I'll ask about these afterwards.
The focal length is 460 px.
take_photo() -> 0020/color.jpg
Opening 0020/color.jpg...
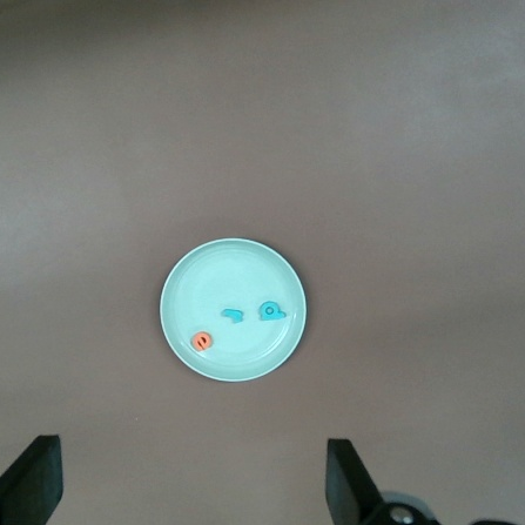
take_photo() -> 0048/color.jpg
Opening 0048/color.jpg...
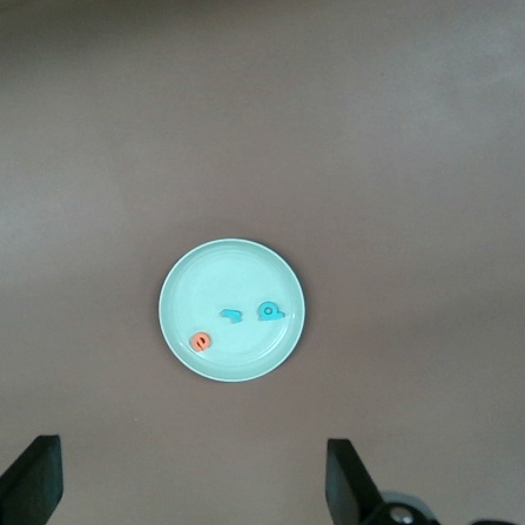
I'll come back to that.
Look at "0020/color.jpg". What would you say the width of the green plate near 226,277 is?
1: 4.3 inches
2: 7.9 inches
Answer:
2: 7.9 inches
